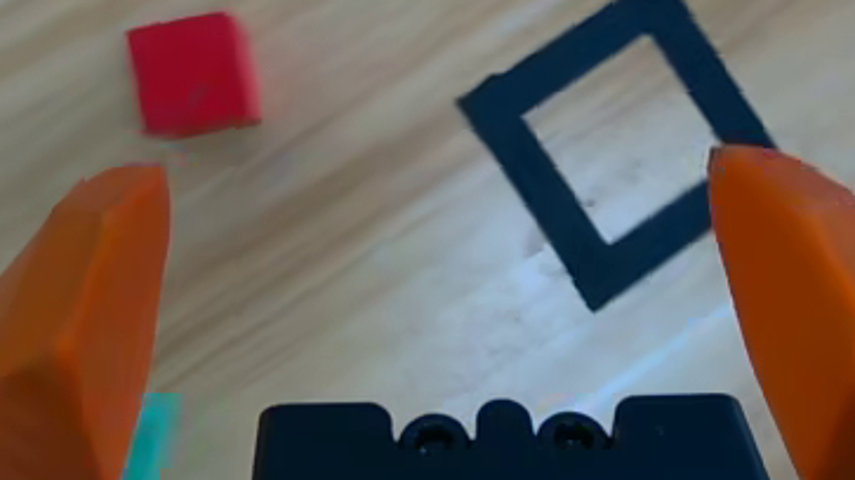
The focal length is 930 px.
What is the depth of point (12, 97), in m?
0.376
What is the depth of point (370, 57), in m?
0.379
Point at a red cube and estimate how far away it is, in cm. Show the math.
Position in the image: (194, 71)
Endpoints: (137, 87), (252, 64)
Span in pixels = sqrt((252 - 137)**2 + (87 - 64)**2) = 117 px
Real span ~ 4.2 cm
Depth = focal length * real span / span in pixels = 930 * 4.2 / 117 = 33.4 cm
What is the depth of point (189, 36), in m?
0.337
